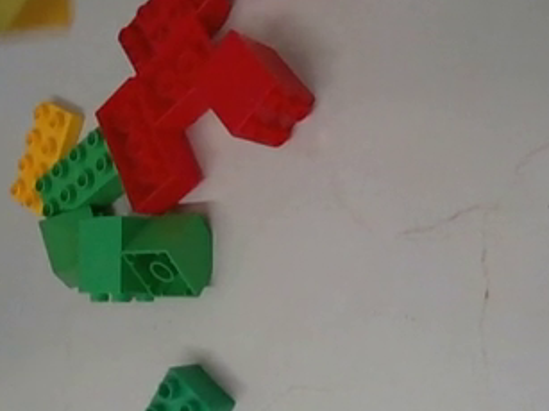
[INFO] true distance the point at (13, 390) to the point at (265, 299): 8 in
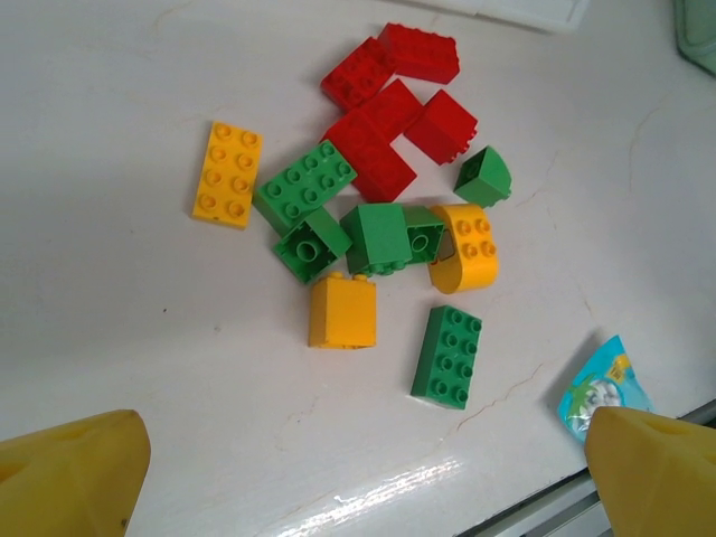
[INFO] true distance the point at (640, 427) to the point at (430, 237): 9 in
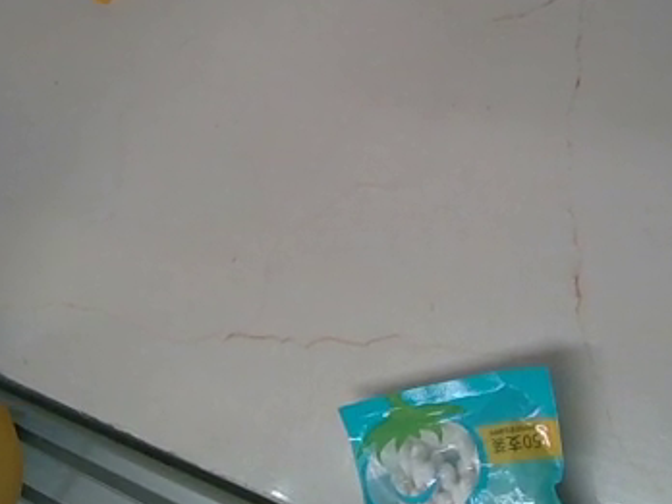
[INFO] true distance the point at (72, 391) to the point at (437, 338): 9 in
